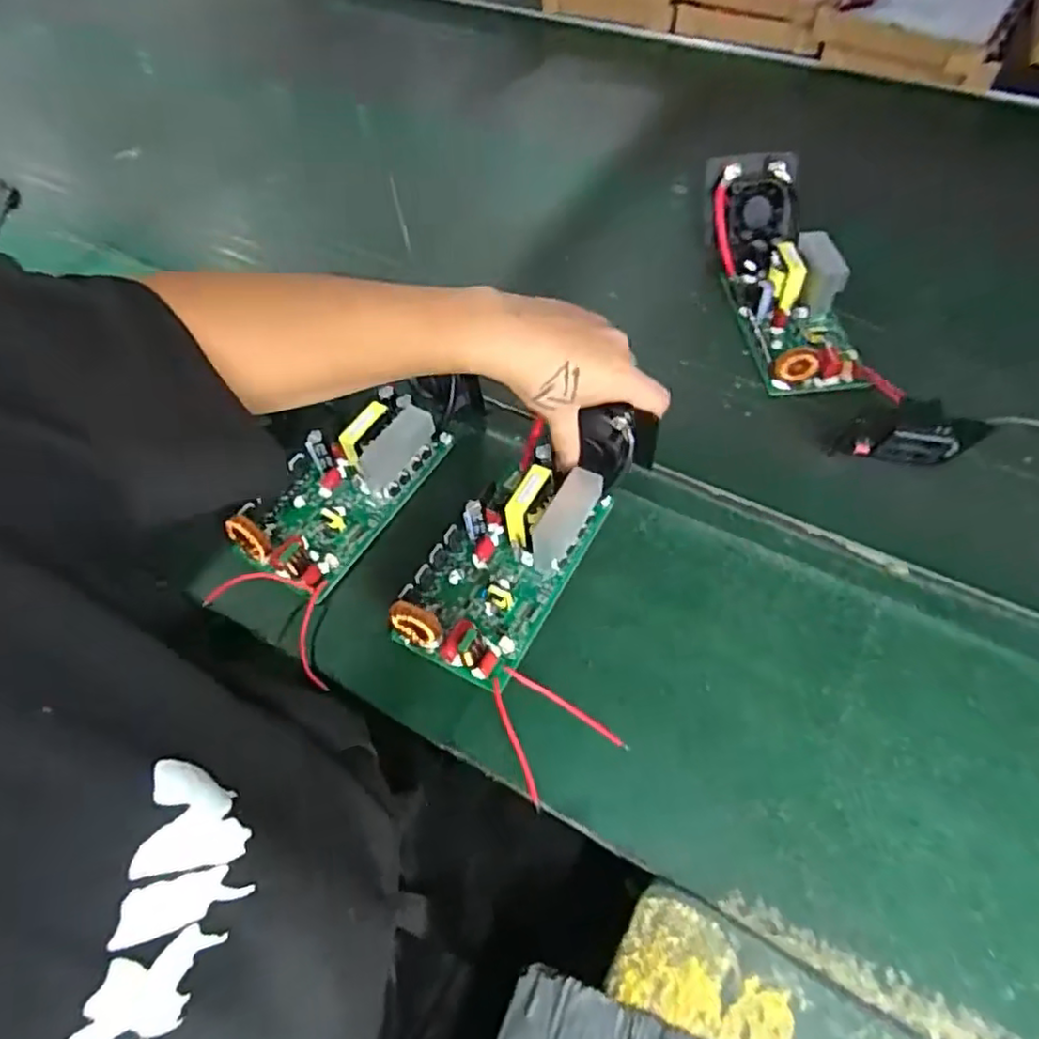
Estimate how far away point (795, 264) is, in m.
0.630
